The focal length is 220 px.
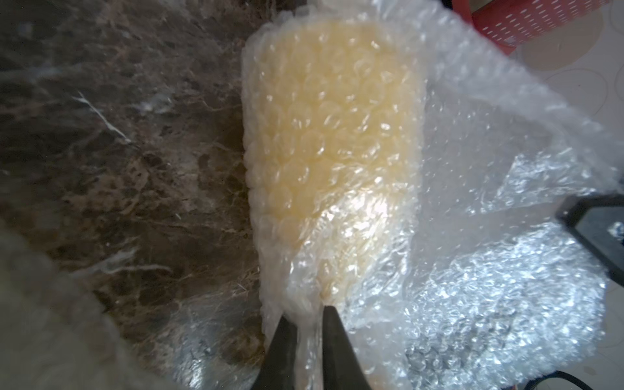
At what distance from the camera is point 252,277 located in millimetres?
137

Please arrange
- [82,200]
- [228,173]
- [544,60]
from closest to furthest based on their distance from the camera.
1. [82,200]
2. [228,173]
3. [544,60]

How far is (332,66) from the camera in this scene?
7.7 cm

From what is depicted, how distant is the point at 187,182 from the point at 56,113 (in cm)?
5.5

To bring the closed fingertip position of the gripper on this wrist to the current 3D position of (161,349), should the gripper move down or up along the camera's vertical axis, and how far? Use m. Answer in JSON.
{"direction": "down", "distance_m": 0.022}

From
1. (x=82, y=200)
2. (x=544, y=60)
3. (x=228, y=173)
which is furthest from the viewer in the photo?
(x=544, y=60)

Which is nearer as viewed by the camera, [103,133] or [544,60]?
[103,133]

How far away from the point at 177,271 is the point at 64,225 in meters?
0.05

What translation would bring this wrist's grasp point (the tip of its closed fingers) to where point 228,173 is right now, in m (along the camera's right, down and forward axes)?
(-0.048, -0.062, 0.036)

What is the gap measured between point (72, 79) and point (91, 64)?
1.0 cm

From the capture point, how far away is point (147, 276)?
0.11 meters

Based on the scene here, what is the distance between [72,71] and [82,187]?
0.155ft

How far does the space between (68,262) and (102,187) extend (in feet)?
0.10

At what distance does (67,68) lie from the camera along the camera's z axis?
0.09m

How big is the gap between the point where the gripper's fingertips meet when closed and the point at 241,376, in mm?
74

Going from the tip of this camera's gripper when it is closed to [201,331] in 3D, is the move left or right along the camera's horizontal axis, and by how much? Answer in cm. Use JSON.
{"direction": "left", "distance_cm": 5.9}

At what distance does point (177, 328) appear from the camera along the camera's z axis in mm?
113

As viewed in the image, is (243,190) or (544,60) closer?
(243,190)

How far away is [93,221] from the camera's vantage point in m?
0.10

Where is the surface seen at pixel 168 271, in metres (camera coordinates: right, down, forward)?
(-0.072, 0.037, 0.112)

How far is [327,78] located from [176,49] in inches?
3.75

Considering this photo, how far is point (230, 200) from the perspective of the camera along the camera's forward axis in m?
0.13

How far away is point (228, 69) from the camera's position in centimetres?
13.4

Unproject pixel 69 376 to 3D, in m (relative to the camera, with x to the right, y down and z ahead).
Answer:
(-0.099, 0.070, 0.090)

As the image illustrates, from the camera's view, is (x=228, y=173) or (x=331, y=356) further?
(x=228, y=173)

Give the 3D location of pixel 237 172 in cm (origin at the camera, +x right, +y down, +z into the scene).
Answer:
(-4.4, -1.3, 13.5)

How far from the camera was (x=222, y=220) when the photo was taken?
0.421ft
